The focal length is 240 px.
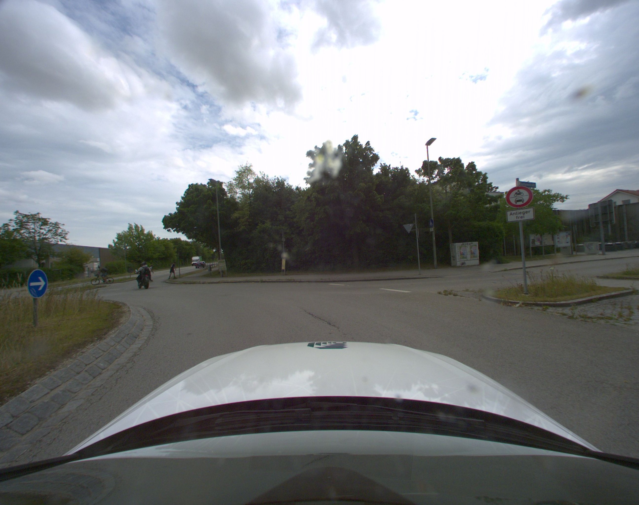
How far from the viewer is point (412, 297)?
7349 mm

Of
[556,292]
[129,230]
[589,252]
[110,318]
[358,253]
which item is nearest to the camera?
[110,318]

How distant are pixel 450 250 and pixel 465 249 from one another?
1.56 metres

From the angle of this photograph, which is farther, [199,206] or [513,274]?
[199,206]

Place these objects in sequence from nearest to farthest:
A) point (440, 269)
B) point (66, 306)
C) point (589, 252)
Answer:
point (66, 306), point (440, 269), point (589, 252)

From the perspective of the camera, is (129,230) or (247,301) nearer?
(247,301)

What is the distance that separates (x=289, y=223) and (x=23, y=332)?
18662mm

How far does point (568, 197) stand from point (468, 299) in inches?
815

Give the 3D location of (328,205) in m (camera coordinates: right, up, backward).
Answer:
(0.32, 2.93, -15.47)

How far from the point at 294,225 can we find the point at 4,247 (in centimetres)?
3390

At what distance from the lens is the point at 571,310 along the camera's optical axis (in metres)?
4.75

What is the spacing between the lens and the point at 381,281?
11.7 m

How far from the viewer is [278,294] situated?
9436 mm

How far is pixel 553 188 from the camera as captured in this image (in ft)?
66.4

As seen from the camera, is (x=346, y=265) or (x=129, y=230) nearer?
(x=346, y=265)

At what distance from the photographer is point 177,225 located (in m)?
21.9

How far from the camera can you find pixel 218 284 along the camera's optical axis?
15.6 m

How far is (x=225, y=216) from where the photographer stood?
23.5 m

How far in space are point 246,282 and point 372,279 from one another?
26.7 ft

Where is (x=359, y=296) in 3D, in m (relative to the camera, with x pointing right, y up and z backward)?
(1.19, -1.49, -7.93)

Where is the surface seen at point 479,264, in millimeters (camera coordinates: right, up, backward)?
(10784, -932, -16577)

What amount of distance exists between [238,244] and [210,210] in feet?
16.2

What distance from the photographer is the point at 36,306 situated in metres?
5.74
